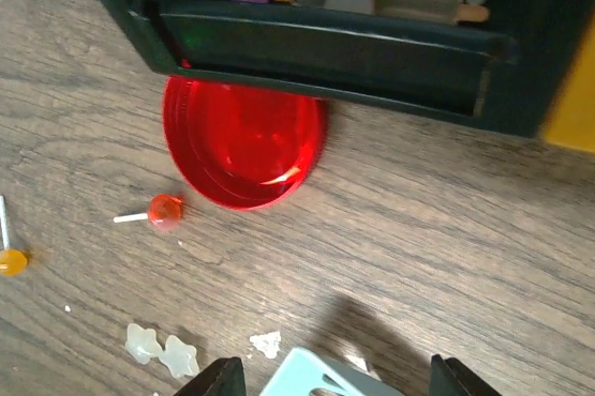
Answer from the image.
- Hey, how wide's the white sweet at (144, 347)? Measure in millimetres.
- 20 millimetres
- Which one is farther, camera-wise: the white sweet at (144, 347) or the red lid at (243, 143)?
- The white sweet
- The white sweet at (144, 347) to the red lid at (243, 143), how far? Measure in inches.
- 4.6 inches
